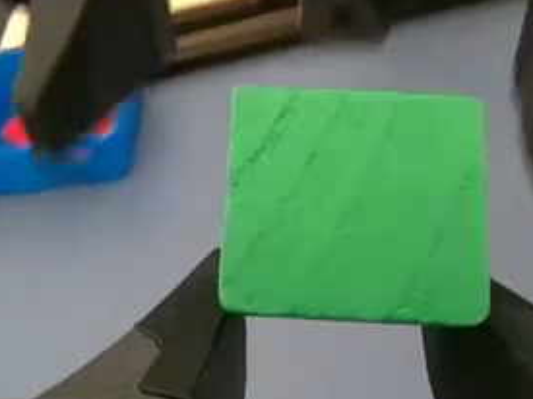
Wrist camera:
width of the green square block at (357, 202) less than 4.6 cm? yes
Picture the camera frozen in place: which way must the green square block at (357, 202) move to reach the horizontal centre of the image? left
